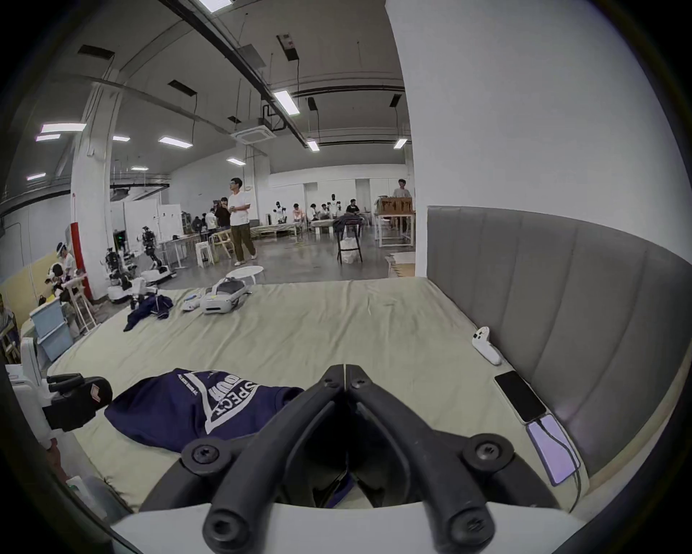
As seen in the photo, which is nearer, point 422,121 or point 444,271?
point 444,271

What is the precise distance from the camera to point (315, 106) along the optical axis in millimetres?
5629

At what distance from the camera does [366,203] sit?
6.94m

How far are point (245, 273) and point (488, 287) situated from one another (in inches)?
58.87

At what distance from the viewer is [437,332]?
0.58 m

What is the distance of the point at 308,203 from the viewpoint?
6921 millimetres

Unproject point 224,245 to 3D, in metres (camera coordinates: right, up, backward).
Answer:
(-3.001, 0.807, -4.464)

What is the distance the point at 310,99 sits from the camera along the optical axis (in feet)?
17.10

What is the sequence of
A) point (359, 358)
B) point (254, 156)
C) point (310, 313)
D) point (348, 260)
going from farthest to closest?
point (254, 156) → point (348, 260) → point (310, 313) → point (359, 358)

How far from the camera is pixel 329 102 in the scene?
547.9 centimetres

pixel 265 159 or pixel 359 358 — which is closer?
pixel 359 358

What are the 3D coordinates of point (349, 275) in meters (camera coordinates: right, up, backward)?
(0.044, 0.037, -2.784)

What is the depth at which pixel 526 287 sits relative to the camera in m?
0.35

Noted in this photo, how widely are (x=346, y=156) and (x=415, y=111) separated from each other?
6557mm

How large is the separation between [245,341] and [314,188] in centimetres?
714.3

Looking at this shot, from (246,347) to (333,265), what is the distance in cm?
276.2

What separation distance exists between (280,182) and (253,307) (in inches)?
286.22

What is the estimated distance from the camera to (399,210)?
4.02 m

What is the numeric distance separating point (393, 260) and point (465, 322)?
2.65 meters

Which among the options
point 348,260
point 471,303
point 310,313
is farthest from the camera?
point 348,260

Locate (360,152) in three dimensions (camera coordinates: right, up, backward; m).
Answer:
(0.530, 4.594, -6.645)

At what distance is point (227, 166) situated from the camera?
6542 mm

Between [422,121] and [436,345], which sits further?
[422,121]
